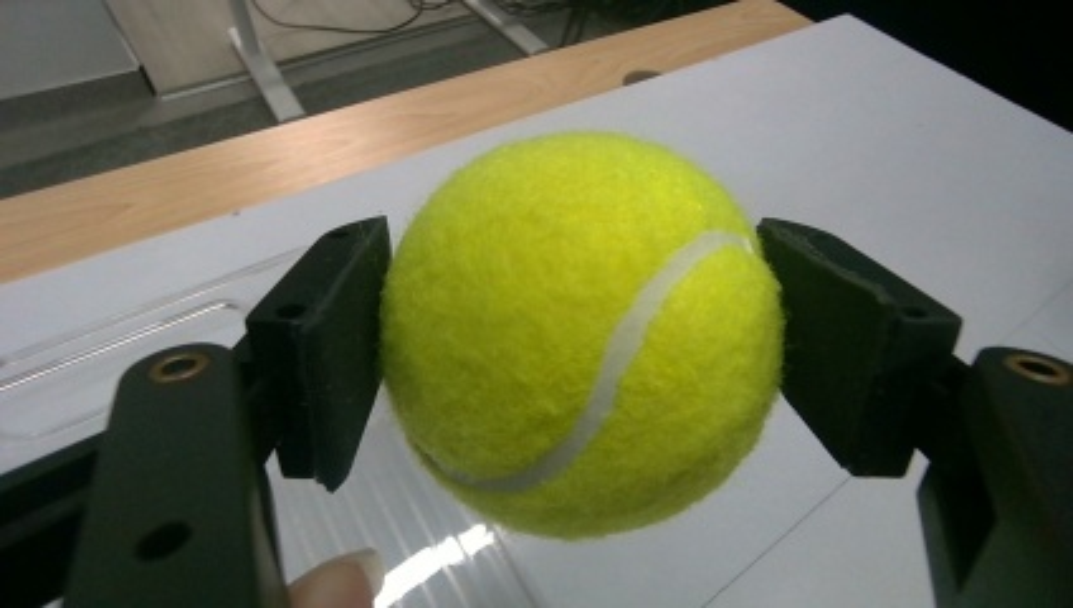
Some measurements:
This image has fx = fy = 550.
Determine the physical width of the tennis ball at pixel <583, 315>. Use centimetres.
approx. 6.7 cm
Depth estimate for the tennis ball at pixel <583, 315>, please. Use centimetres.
approx. 7.6 cm
